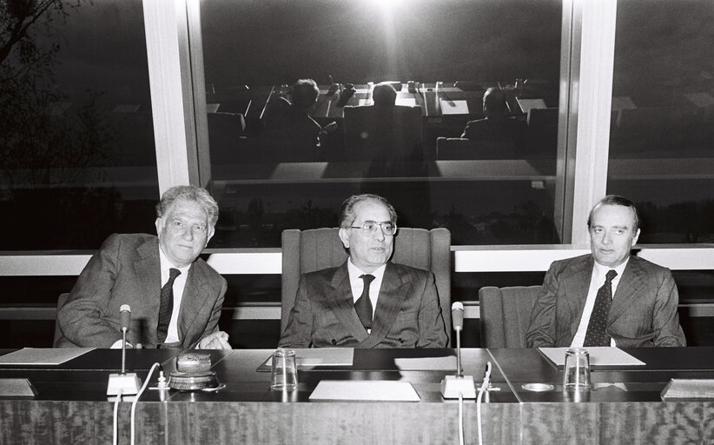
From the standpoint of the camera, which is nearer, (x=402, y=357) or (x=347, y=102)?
(x=402, y=357)

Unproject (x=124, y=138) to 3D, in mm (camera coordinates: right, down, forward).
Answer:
(-1667, -601, 4789)

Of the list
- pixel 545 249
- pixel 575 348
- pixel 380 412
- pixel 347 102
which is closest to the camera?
pixel 380 412

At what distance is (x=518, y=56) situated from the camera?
4848mm

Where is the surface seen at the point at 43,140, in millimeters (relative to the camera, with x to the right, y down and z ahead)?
(-2245, -588, 4785)

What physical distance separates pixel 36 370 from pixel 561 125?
3.19 meters

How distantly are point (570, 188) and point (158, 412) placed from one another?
3.14m

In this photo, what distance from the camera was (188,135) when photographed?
398 cm

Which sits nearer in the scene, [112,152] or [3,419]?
[3,419]

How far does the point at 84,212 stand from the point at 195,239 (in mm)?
3185

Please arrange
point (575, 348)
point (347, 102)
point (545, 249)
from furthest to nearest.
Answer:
1. point (347, 102)
2. point (545, 249)
3. point (575, 348)

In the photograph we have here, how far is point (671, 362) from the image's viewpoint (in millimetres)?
1897

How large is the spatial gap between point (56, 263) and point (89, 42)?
72.5 inches

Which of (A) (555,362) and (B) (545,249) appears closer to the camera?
(A) (555,362)

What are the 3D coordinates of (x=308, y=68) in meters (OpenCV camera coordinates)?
(-0.35, -1.11, 4.80)

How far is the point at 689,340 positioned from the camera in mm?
3764

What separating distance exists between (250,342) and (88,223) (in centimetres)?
222

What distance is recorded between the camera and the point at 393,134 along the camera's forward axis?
4742mm

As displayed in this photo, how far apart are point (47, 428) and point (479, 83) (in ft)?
13.2

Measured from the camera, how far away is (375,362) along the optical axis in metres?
1.94

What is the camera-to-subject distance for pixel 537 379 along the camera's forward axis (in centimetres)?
172

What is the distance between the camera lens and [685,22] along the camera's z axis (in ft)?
13.6

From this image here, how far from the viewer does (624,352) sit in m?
2.04
